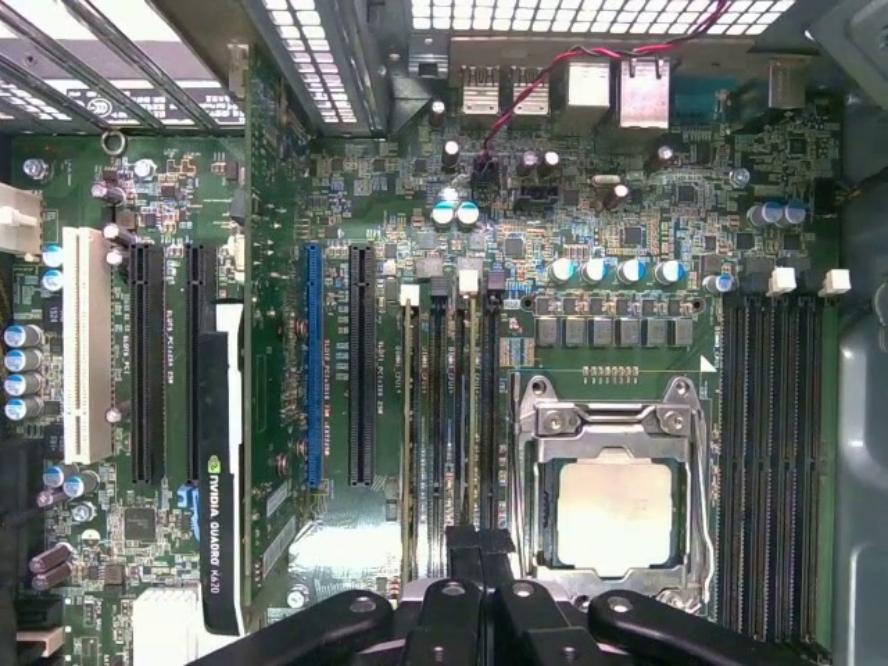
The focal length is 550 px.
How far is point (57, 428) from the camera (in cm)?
20.7
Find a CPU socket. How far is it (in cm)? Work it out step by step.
Pixel: (612, 507)
Edge pixels: (516, 492), (706, 494)
Span in the image = sqrt((706 - 516)^2 + (494 - 492)^2) = 190 px
Physical span ≈ 7.3 cm
Depth = focal length * physical span / span in the image = 550 * 7.3 / 190 = 21.1 cm
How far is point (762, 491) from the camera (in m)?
0.21
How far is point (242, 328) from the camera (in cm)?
14.3
